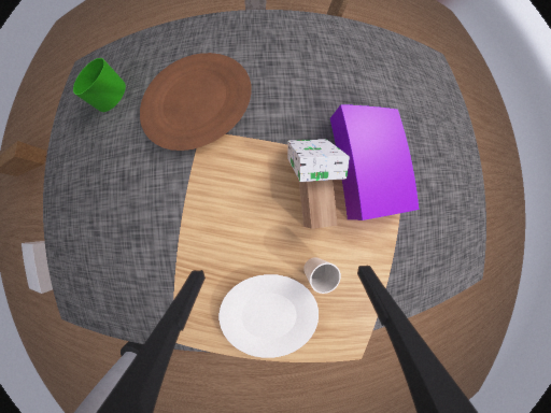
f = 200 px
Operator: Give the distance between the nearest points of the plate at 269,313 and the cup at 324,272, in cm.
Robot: 1.4 cm.
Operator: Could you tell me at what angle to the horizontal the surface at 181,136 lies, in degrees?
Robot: 15°.
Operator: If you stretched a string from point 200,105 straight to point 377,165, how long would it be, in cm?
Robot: 33.8 cm.
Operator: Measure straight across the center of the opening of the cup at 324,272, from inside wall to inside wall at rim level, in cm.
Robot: 4.5 cm.
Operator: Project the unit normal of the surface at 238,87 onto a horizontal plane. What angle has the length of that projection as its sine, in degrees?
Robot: 13°.
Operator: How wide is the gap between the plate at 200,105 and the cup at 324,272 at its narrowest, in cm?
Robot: 26.0 cm.
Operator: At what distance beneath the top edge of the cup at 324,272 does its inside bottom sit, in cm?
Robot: 5.8 cm.
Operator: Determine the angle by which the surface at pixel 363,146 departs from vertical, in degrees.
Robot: 90°.
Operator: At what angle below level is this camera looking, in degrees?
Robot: 85°.
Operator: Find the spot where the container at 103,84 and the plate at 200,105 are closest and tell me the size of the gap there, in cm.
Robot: 8.2 cm.
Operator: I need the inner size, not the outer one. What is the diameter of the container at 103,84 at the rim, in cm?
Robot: 9.2 cm.
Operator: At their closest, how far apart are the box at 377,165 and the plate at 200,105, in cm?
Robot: 15.6 cm.
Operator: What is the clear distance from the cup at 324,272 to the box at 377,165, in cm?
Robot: 8.2 cm.
